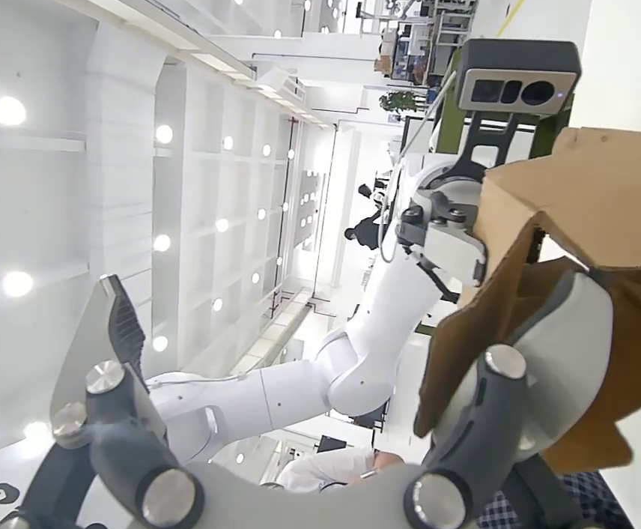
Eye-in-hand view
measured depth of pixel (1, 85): 3116 mm.
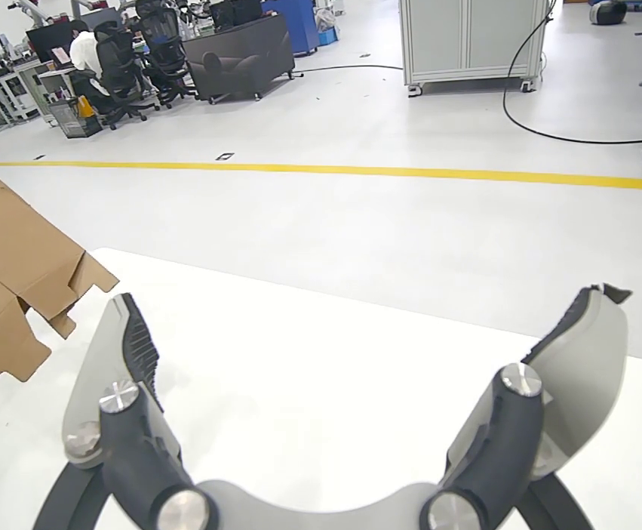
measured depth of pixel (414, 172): 1986 mm.
